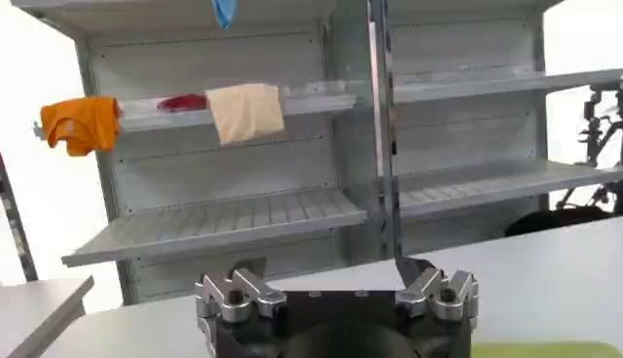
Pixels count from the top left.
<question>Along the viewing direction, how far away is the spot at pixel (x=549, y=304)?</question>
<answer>0.40 meters.</answer>
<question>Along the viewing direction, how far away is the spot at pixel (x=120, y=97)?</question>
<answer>1.22 meters.</answer>
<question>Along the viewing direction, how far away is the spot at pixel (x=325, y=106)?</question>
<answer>0.97 meters.</answer>
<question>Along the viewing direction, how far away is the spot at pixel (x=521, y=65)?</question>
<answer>1.45 meters.</answer>
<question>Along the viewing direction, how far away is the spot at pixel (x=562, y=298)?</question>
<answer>0.41 meters.</answer>
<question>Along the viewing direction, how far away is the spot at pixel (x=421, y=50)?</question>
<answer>1.38 meters.</answer>
